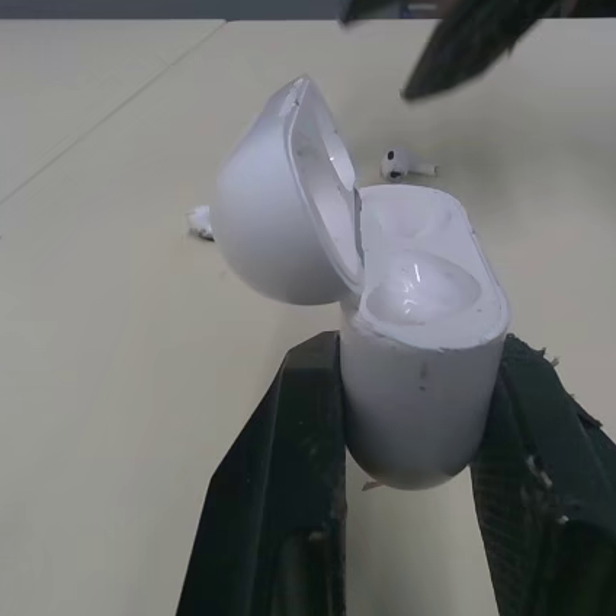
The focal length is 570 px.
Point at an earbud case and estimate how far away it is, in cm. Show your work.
Position in the image: (392, 253)
Endpoints: (264, 110), (479, 442)
Apparent size = √((479 - 264)² + (442 - 110)²) = 396 px
Physical size ≈ 5.1 cm
Depth = focal length × physical size / apparent size = 570 × 5.1 / 396 = 7.3 cm
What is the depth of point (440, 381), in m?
0.07
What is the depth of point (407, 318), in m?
0.07
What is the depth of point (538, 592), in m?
0.06
